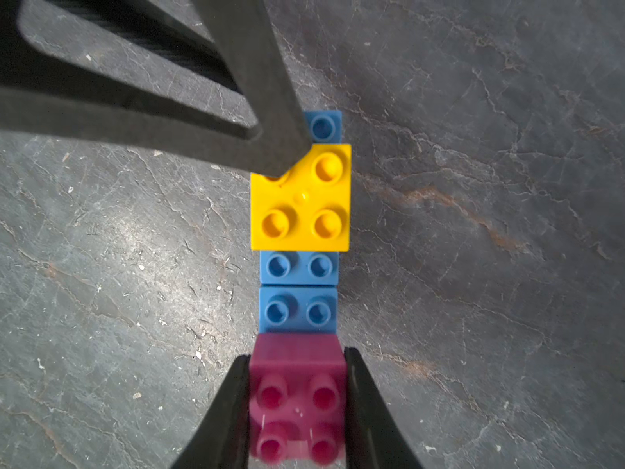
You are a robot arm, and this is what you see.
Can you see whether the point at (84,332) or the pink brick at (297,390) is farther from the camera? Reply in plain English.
The point at (84,332), it's more distant.

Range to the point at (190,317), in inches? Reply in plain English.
It's about 7.2 in away.

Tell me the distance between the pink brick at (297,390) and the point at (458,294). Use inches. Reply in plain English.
I get 5.8 in.

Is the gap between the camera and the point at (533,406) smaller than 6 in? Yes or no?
No

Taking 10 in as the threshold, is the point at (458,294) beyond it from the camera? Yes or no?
No

